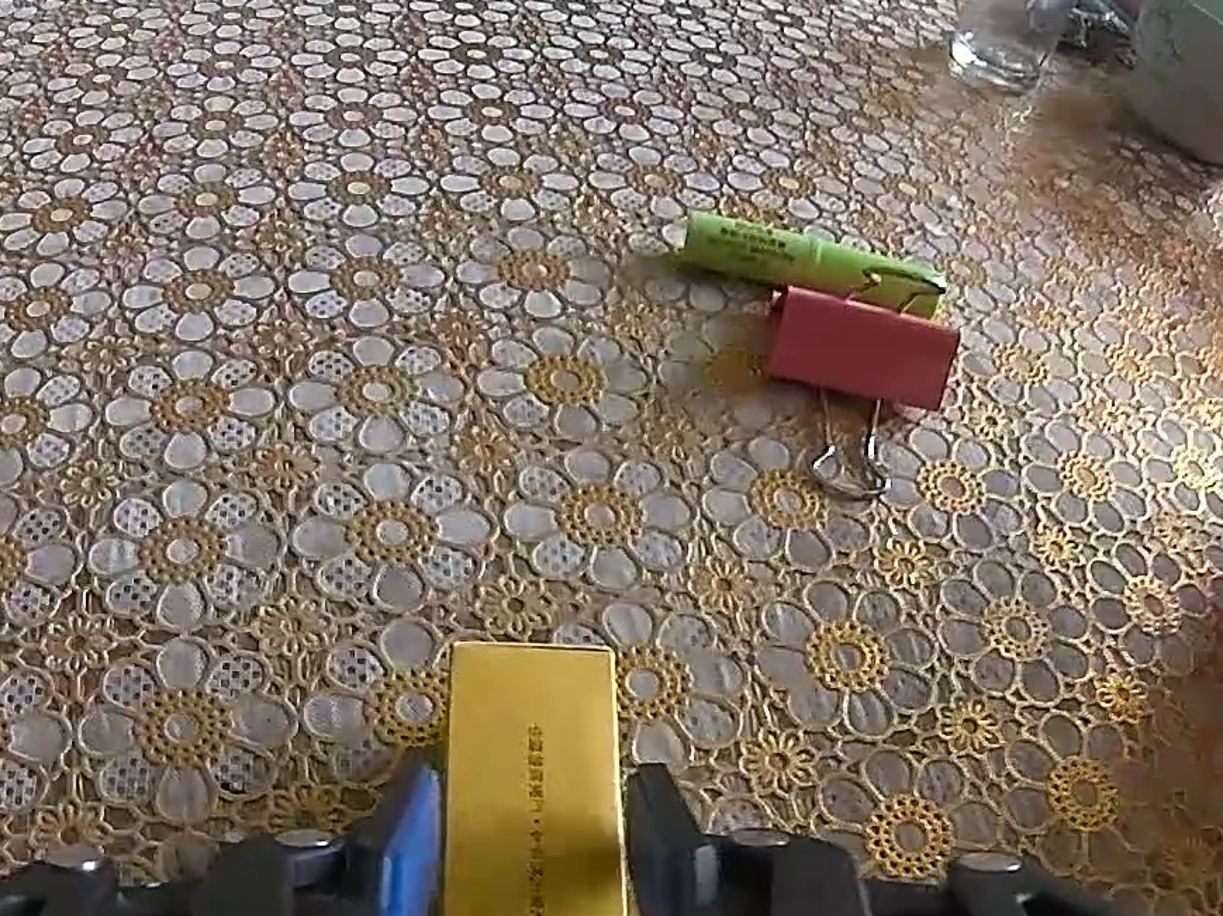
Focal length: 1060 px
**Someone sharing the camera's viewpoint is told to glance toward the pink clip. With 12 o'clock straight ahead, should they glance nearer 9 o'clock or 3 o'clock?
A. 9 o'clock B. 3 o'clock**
B

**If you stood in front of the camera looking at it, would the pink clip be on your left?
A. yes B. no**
A

